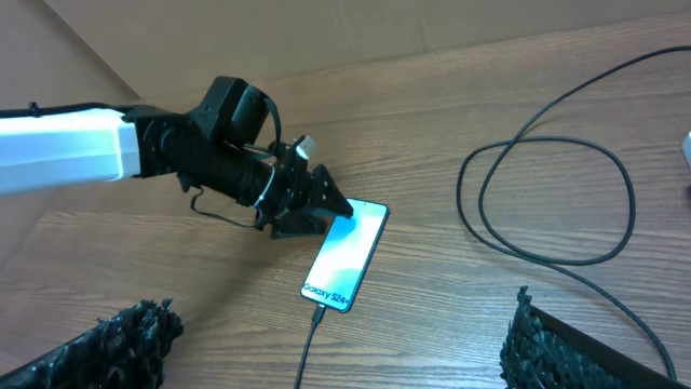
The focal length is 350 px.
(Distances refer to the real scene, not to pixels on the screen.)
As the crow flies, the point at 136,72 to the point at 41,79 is 8.2 in.
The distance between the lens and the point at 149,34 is 31.3 in.
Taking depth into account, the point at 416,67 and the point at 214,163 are 17.6 in apart.
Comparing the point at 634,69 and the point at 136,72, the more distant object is the point at 136,72.
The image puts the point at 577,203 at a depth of 16.4 in.
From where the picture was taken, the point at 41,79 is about 33.5 in away.
